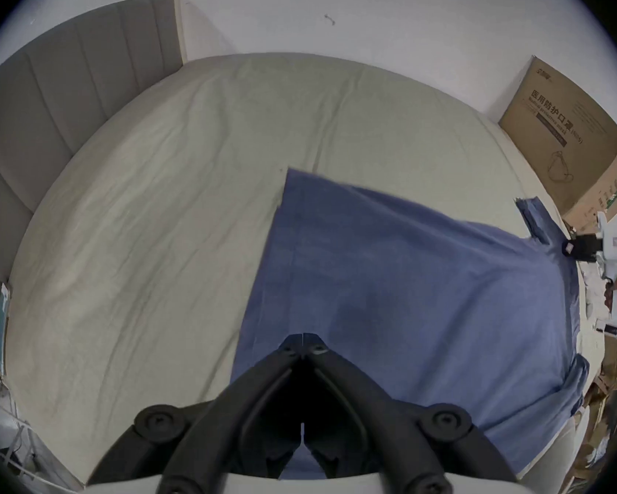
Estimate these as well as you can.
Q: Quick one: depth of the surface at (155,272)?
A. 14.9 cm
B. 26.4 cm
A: A
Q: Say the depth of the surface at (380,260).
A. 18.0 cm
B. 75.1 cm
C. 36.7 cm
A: A
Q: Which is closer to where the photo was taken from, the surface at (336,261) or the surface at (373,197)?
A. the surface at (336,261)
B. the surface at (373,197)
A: A
